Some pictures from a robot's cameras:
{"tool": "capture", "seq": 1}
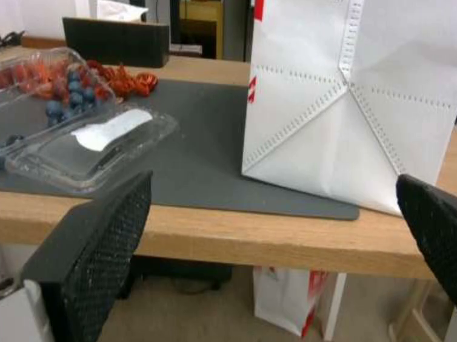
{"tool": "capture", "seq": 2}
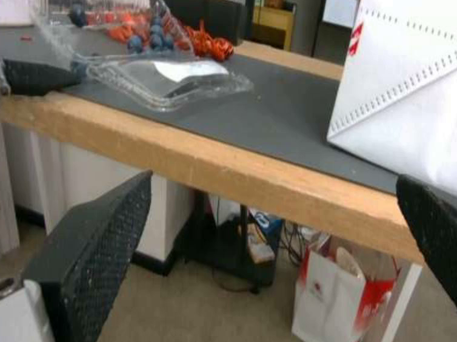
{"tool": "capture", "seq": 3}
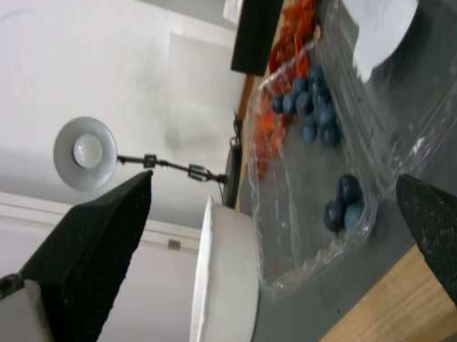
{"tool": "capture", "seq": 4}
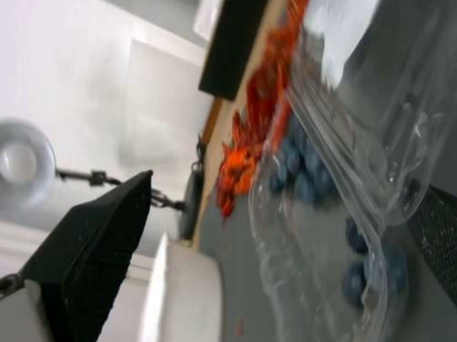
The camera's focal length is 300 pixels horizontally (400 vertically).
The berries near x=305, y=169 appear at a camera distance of 27.2 centimeters.
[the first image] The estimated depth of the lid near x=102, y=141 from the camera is 39.5 centimeters.
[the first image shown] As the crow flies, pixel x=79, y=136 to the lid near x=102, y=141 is 3.8 centimeters.
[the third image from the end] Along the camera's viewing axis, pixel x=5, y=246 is 125.3 centimeters out.
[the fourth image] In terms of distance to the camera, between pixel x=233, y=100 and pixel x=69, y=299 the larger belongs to pixel x=233, y=100.
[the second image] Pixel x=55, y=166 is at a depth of 119.6 centimeters.
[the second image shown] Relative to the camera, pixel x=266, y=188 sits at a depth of 23.6 centimeters.
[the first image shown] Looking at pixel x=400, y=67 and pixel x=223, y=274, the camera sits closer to pixel x=400, y=67.
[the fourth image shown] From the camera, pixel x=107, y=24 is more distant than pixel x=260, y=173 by 36.6 centimeters.
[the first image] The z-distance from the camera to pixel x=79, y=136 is 40.7 centimeters.
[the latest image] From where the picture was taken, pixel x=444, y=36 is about 15.5 centimeters away.
